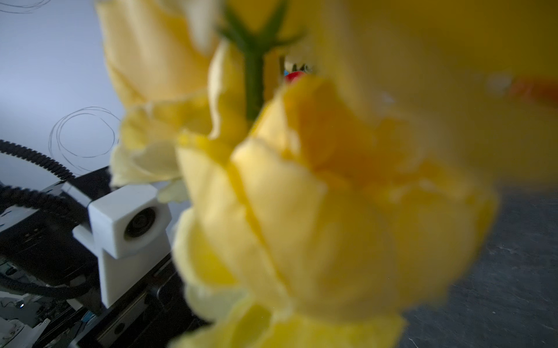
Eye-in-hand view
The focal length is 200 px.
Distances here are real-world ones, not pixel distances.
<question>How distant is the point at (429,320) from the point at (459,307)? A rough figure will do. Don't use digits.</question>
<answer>forty-nine millimetres</answer>
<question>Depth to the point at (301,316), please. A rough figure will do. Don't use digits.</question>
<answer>sixty-six millimetres</answer>
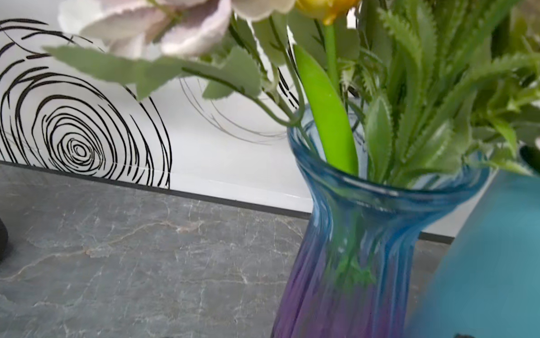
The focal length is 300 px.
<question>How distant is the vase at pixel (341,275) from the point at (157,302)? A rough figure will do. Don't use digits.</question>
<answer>two hundred twenty-six millimetres</answer>
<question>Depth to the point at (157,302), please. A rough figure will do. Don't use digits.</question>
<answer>three hundred twenty-seven millimetres</answer>
